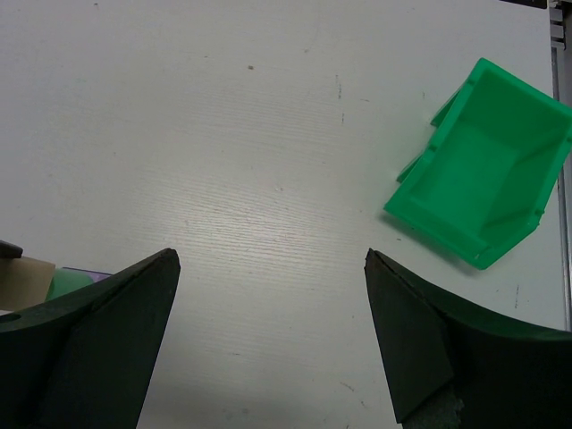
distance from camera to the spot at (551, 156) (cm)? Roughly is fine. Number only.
35
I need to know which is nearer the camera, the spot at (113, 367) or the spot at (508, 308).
spot at (113, 367)
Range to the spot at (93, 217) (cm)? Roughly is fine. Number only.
37
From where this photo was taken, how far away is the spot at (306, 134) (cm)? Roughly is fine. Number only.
41
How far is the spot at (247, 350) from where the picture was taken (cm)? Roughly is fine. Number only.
35
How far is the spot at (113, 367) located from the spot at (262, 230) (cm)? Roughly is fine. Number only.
28
